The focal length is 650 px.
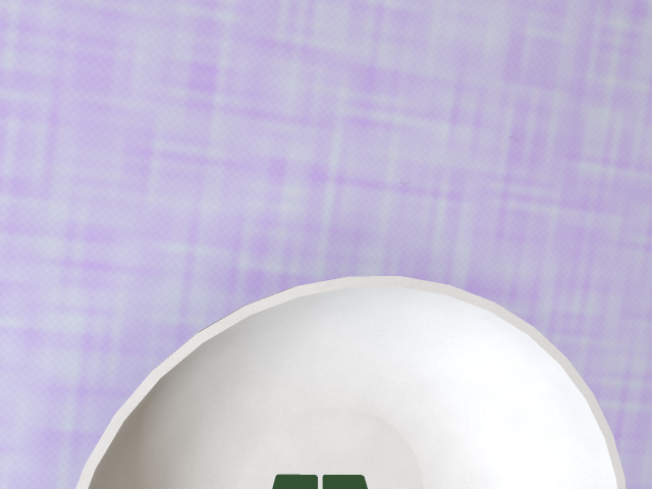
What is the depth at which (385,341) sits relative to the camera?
22.2cm

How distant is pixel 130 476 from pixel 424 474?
0.105m

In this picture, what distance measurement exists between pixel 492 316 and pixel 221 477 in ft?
0.346

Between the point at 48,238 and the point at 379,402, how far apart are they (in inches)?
4.93

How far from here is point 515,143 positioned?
9.49 inches

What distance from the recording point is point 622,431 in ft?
0.859

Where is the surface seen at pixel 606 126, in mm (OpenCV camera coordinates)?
(105, -44, 249)

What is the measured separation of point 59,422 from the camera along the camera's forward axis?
0.210 m

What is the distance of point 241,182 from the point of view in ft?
0.717

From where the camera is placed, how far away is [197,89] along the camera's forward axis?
212 millimetres

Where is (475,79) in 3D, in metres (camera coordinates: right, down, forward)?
(0.053, -0.059, 0.235)

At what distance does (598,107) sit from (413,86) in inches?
2.89

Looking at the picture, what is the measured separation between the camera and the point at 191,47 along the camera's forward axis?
0.692 ft

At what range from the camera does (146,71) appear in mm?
208

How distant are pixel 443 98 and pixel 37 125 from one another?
0.137 meters

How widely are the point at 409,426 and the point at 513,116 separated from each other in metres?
0.118

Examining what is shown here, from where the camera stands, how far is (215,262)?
0.716 ft

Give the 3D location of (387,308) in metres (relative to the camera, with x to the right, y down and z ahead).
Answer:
(0.020, 0.020, 0.208)
